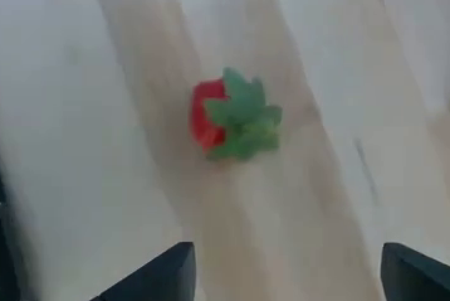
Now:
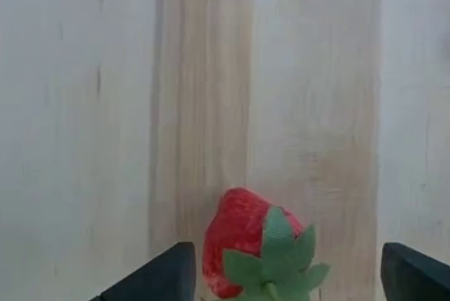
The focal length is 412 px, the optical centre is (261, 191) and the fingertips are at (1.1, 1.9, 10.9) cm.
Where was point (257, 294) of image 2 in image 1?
[237, 136]
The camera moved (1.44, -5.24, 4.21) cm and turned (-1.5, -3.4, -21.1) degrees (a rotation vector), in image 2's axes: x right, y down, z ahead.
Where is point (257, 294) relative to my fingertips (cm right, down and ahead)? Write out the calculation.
Same point in image 1: (237, 136)
Lens distortion: small
Corrected for the turn = (237, 136) rotated by (1.5, 3.4, 21.1) degrees = (284, 125)
Parallax in y = 125 - 294 = -169 px
Pixels from centre = 125 - 191 = -66 px
Depth = (focal length * move down - pixels from centre * move ahead) / parallax = (412 * (-5.24) - (-66) * 4.21) / (-169) = (-2158.88 - (-277.86)) / (-169) = -1881.02 / (-169) = 11.1 cm
Right of the camera = (x - centre x) * depth / focal length = (257 - 261) * 11.1 / 412 = -0.1 cm
Down from the camera = (y - centre y) * depth / focal length = (294 - 191) * 11.1 / 412 = 2.8 cm
From the fingertips = (right, down, depth) - fingertips = (-0.1, 2.8, 11.1) - (1.1, 1.9, 10.9) = (-1.2, 0.9, 0.2) cm
Is that point where the fingertips would close? yes
